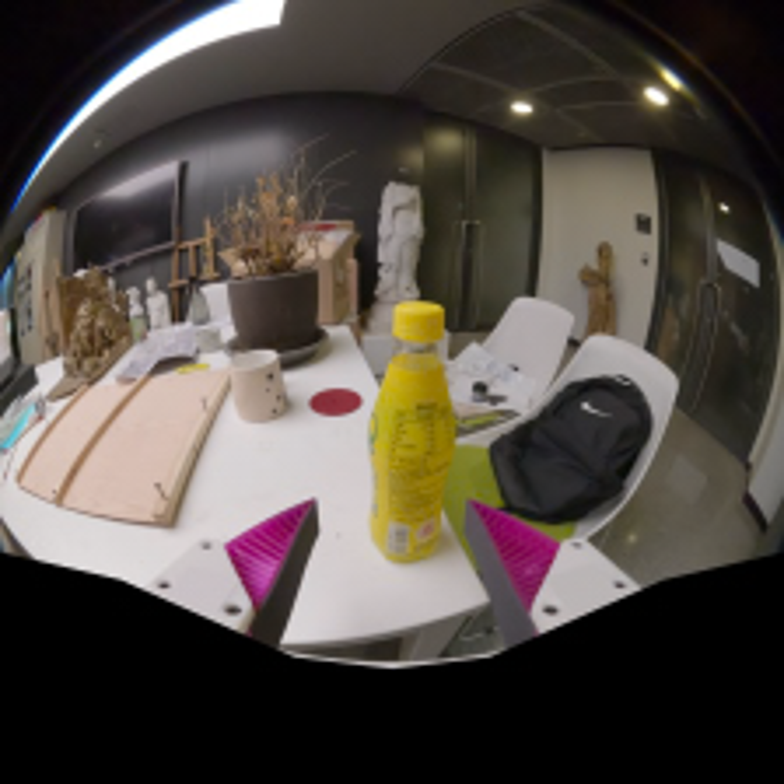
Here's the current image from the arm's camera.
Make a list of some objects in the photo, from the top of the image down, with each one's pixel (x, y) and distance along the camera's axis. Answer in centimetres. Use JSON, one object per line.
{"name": "white statue", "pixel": [400, 232], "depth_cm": 217.9}
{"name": "cardboard box", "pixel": [334, 253], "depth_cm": 86.2}
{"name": "white chair", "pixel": [215, 295], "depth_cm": 180.2}
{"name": "dark plant pot", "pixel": [281, 309], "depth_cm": 61.7}
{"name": "white statue", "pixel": [159, 313], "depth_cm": 200.6}
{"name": "brown wooden sculpture", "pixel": [600, 316], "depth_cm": 255.9}
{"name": "white chair", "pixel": [530, 337], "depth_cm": 121.3}
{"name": "white chair", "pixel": [600, 355], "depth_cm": 76.3}
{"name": "white spotted mug", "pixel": [257, 379], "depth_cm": 43.5}
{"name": "red round coaster", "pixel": [334, 400], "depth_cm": 52.8}
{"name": "yellow bottle", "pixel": [411, 442], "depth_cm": 19.2}
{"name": "black backpack", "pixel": [579, 453], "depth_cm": 60.9}

